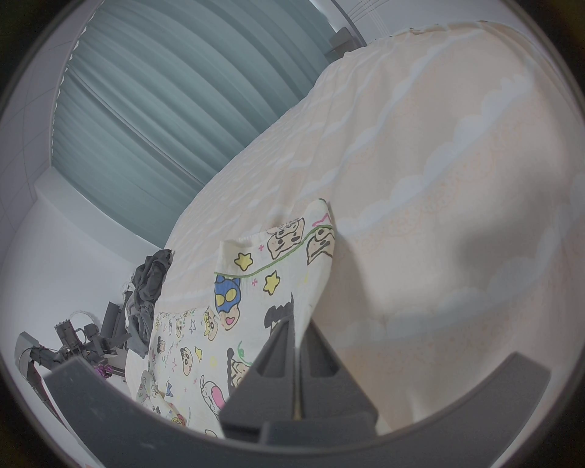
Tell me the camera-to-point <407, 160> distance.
8.9 centimetres
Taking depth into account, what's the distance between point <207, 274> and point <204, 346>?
13.9 centimetres
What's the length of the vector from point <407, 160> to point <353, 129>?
8.7 centimetres
